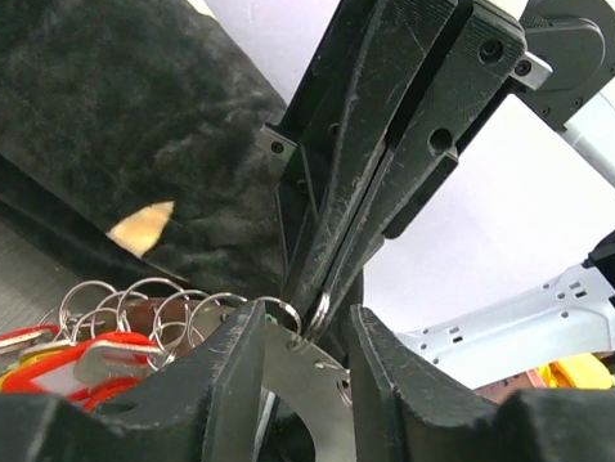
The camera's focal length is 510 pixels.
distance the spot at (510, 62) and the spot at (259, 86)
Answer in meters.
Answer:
0.33 meters.
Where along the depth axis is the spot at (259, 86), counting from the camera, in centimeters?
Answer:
47 centimeters.
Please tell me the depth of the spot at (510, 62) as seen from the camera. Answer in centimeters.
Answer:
17 centimeters.
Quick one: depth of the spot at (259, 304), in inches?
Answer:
6 inches.
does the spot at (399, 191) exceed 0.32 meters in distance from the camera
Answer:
No.
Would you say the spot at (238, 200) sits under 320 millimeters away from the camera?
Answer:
No.
